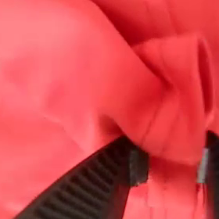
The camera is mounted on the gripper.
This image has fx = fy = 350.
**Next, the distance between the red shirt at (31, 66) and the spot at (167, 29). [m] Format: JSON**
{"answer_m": 0.051}

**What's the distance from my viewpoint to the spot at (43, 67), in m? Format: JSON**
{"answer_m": 0.132}

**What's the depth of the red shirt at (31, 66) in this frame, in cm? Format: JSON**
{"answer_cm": 13.3}

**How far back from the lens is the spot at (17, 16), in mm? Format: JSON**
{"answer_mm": 122}

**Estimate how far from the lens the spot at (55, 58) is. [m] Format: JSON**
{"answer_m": 0.129}

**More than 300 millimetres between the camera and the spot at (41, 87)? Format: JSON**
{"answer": false}

